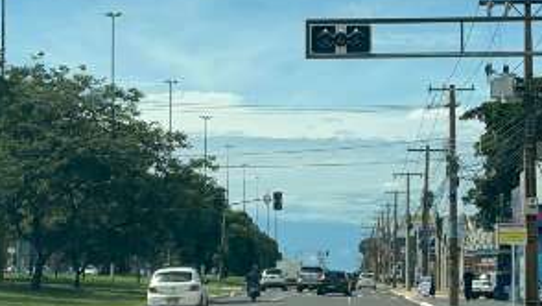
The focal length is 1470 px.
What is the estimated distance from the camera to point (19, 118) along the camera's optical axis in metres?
70.7

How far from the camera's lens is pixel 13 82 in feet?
239

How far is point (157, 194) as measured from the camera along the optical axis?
243 ft

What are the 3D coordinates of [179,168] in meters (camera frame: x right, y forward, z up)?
(-4.75, 76.36, -0.81)

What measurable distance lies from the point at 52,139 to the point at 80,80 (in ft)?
15.2

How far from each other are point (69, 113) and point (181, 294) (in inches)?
891

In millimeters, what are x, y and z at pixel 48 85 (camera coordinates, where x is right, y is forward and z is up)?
(-10975, 72359, 3324)

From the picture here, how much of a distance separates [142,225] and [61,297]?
35.8 feet

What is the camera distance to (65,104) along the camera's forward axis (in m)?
70.9

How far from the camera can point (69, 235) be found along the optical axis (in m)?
76.4

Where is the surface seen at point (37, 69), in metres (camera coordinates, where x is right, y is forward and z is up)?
(-11.74, 73.71, 4.22)

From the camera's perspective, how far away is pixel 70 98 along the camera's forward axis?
234ft

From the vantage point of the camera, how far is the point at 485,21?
97.5 ft

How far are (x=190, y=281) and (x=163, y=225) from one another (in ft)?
90.1

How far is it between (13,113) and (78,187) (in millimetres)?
4753

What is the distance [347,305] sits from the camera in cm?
6717

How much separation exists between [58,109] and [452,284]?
20625 millimetres

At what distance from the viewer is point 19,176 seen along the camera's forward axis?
63371mm
